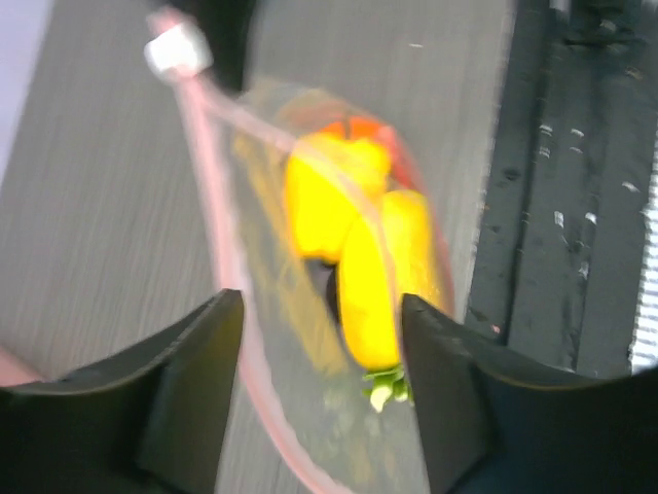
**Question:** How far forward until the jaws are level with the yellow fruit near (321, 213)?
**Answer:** Around 0.116 m forward.

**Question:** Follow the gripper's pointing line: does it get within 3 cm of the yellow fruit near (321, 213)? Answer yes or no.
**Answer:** no

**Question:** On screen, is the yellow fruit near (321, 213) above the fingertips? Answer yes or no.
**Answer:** Yes.

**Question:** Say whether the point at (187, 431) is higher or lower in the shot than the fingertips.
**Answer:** In the shot, the point at (187, 431) appears lower than the fingertips.

